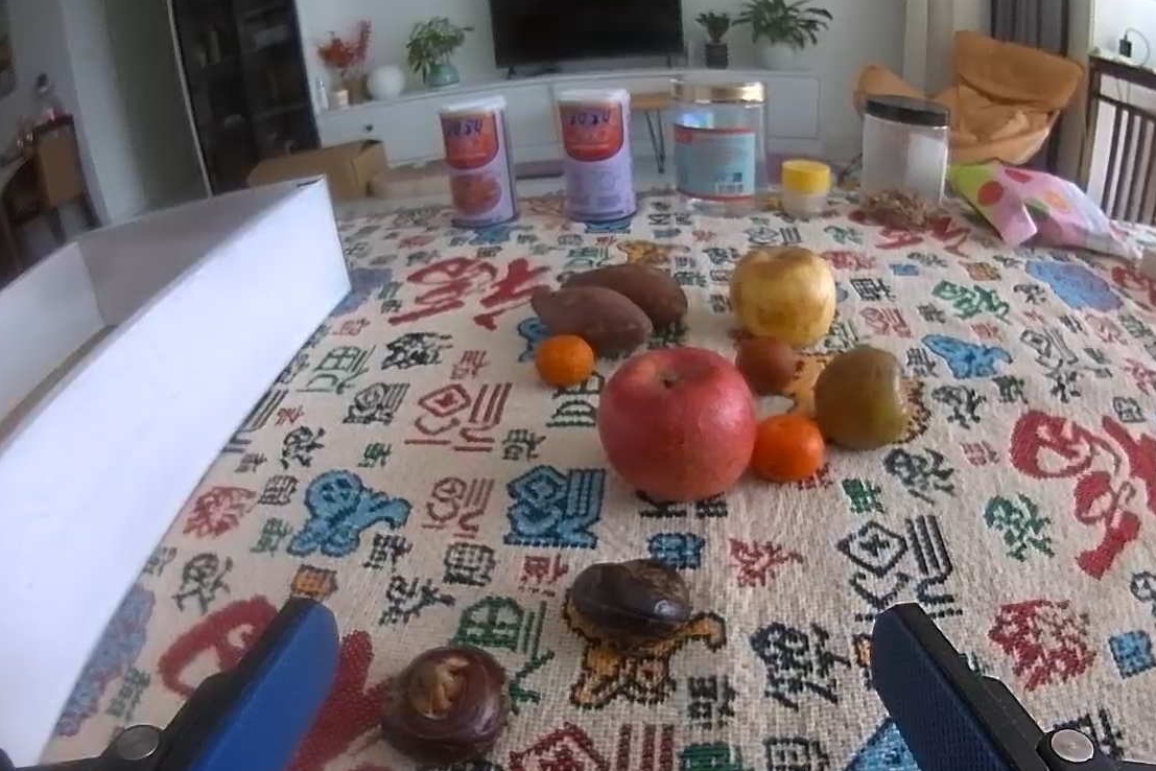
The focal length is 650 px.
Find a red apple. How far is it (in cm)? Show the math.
Location: (675, 416)
Edges: (597, 424), (755, 424)
Size in pixels = 755 - 597 = 158 px
Physical size ≈ 6.3 cm
Depth = focal length × physical size / size in pixels = 650 × 6.3 / 158 = 25.9 cm
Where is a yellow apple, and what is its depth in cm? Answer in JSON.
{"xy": [779, 288], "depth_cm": 34.5}
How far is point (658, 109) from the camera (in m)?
2.425
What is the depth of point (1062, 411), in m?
0.299
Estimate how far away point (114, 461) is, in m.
0.239
